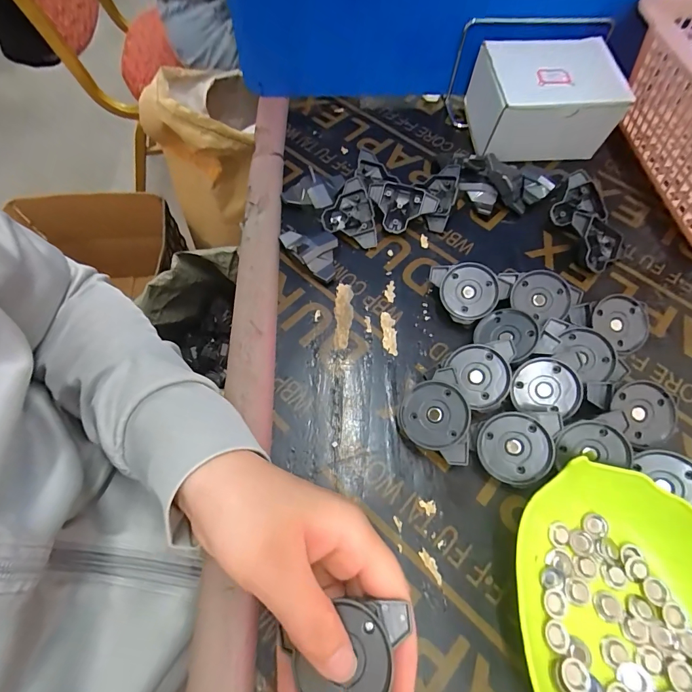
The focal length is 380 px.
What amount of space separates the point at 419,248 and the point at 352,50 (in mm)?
257

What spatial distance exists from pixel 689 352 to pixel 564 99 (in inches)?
9.14

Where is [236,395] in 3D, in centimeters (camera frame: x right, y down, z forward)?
(-7.3, 3.3, 25.3)

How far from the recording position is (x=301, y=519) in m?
0.168

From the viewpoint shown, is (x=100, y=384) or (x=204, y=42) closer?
(x=100, y=384)

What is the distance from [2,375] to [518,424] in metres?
0.278

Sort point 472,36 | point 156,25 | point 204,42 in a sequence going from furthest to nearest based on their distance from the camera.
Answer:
point 156,25 → point 204,42 → point 472,36

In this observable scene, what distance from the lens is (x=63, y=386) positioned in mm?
254

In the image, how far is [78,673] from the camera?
222 mm

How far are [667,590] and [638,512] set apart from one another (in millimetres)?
40

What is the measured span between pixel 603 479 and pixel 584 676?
0.097m

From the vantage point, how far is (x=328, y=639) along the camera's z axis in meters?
0.149

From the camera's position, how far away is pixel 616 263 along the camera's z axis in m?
0.320

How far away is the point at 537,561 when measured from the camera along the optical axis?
214 mm

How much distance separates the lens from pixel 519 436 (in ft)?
0.762

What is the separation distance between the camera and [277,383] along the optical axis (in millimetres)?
269

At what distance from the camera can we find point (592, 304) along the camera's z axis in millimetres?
274

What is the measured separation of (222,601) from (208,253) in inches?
21.05

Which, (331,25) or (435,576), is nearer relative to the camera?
(435,576)

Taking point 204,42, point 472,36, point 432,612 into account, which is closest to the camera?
point 432,612

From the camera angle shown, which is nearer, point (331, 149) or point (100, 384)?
point (100, 384)

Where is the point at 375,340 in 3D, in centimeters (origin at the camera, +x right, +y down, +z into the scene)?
(2.2, -0.4, 28.6)

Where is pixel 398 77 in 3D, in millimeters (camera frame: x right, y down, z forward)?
(61, -308, 436)
